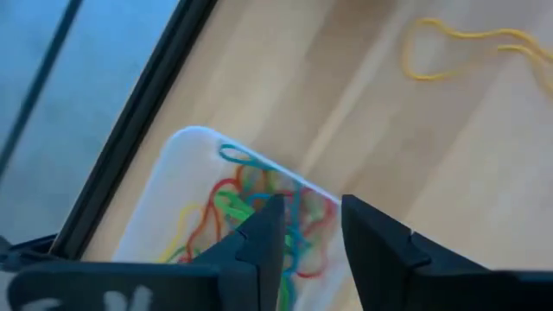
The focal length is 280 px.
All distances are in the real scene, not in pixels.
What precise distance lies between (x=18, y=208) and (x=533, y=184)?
1842 millimetres

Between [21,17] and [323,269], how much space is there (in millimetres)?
1804

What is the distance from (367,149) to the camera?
22.8 cm

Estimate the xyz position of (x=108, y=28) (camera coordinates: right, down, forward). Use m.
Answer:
(-0.742, -0.564, 1.205)

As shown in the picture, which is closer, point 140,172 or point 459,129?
point 459,129

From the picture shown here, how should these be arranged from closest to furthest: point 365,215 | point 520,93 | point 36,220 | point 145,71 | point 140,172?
1. point 365,215
2. point 520,93
3. point 145,71
4. point 140,172
5. point 36,220

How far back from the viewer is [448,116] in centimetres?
21.6

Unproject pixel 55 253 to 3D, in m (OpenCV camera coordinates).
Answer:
(-0.219, 0.093, 0.271)

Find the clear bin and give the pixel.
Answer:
(187, 187)

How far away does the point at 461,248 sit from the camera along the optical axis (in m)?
0.213

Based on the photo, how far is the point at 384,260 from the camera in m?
0.068

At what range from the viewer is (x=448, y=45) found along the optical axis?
21.6cm

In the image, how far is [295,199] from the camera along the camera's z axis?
23.8cm

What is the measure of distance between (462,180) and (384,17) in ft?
0.471

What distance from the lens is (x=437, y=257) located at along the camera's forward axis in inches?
2.37

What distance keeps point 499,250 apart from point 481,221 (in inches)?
0.97

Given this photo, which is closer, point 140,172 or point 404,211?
point 404,211

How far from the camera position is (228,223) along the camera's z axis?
250 mm
